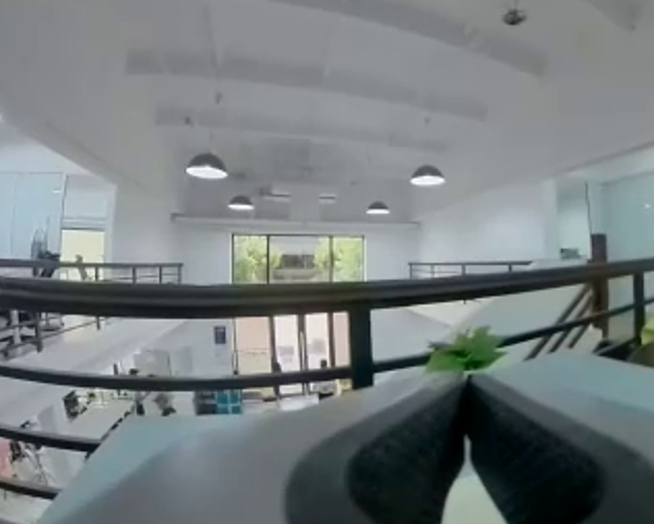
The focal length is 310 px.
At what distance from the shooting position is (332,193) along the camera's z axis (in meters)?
6.60

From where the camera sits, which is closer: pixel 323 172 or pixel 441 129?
pixel 441 129

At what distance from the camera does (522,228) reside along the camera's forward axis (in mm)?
4066

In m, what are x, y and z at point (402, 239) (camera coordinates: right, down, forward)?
(1.577, -0.476, 6.592)

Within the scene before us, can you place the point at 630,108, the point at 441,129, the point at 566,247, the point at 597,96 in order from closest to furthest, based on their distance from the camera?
the point at 630,108, the point at 597,96, the point at 566,247, the point at 441,129

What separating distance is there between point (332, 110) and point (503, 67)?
288.1cm

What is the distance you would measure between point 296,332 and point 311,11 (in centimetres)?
671.3

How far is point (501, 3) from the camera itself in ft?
7.33

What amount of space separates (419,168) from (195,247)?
5.06 meters

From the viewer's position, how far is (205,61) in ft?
13.35

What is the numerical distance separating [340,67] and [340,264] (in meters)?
3.91

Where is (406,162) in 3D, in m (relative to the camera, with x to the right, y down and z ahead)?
(1.613, -2.137, 6.365)

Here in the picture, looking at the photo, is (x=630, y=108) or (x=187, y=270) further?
(x=187, y=270)

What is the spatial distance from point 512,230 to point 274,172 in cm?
505.6

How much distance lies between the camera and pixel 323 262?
683.8 centimetres

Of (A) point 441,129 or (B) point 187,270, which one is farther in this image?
(B) point 187,270

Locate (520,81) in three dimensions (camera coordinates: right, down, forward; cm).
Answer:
(265.3, -269.6, 348.2)

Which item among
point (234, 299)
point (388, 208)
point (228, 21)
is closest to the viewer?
point (234, 299)

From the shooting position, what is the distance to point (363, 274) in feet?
22.09

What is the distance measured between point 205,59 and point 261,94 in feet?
3.26

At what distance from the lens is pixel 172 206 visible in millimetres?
6953

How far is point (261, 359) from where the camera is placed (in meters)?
8.12

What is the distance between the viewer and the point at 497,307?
3.04 meters
